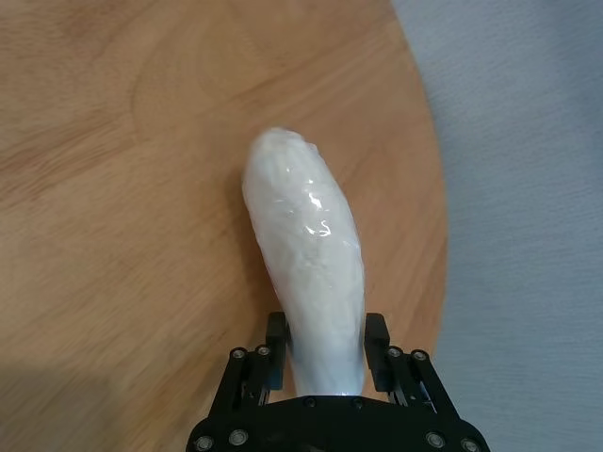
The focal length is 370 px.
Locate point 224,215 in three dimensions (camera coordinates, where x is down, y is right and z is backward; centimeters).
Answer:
(-0.7, -3.9, -18.8)

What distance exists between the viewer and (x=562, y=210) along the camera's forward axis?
0.36m

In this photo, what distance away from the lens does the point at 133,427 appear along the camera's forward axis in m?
0.14

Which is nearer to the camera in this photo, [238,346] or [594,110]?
[238,346]

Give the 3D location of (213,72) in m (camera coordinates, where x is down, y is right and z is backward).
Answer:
(-0.086, -0.049, -0.206)

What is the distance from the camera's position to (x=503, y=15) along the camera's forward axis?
13.48 inches

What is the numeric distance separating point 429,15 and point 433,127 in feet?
0.38

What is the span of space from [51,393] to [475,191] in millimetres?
410

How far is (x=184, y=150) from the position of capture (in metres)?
0.18

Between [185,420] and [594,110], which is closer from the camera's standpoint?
[185,420]

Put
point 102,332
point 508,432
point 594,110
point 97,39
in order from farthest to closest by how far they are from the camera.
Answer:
point 508,432 > point 594,110 > point 97,39 > point 102,332

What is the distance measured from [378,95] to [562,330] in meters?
0.32

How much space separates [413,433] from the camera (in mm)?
103

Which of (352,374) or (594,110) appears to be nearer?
(352,374)

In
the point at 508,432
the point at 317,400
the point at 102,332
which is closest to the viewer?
the point at 317,400

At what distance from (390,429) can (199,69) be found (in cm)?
19.0

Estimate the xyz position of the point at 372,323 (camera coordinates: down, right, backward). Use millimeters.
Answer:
(40, 30, -156)

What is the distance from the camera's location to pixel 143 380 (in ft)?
0.47

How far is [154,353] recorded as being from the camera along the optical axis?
0.15 m

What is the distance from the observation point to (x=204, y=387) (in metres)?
0.16

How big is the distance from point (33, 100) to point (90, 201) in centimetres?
4.3

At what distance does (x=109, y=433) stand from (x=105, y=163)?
104mm

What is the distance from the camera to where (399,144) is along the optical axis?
332mm
